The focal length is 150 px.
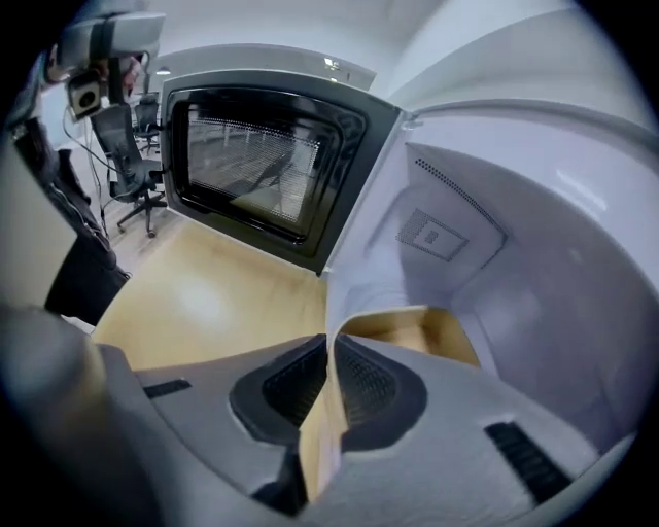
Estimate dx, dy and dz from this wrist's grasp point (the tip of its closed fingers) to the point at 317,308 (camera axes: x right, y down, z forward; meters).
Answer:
(-0.012, 0.020, 0.120)

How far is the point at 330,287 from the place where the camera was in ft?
0.77

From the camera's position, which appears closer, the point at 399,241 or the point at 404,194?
the point at 404,194

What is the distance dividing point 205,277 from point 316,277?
0.585 ft

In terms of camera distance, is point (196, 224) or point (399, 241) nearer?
point (399, 241)

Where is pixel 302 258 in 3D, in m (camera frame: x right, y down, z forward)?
(-0.045, -0.001, 0.244)

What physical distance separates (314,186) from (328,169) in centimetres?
3.0

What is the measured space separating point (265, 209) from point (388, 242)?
7.46 inches

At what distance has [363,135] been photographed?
12.5 centimetres

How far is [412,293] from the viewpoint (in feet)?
0.79

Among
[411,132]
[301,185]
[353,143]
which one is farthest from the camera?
[301,185]

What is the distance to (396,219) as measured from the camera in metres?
0.19

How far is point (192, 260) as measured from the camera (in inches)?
8.04

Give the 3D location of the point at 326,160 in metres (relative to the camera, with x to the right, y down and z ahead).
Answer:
(-0.004, -0.110, 0.154)

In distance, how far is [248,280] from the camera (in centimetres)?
22.1

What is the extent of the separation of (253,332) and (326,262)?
0.14 metres

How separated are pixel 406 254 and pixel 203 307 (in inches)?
12.25

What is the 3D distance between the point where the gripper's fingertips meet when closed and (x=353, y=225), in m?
0.13

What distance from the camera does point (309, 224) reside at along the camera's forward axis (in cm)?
20.9

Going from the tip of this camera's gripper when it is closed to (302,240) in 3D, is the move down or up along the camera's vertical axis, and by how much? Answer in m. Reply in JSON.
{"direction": "up", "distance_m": 0.082}

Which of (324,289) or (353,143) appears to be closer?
(353,143)

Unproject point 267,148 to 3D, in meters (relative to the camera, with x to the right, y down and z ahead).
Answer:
(-0.078, -0.137, 0.159)

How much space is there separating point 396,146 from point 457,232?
6.95 inches

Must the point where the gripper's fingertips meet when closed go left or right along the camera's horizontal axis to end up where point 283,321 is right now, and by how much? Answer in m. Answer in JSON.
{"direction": "left", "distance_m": 0.057}

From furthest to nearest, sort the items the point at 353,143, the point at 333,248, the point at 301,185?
1. the point at 333,248
2. the point at 301,185
3. the point at 353,143

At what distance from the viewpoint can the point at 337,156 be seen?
0.15 meters

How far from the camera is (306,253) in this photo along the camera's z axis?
0.23m
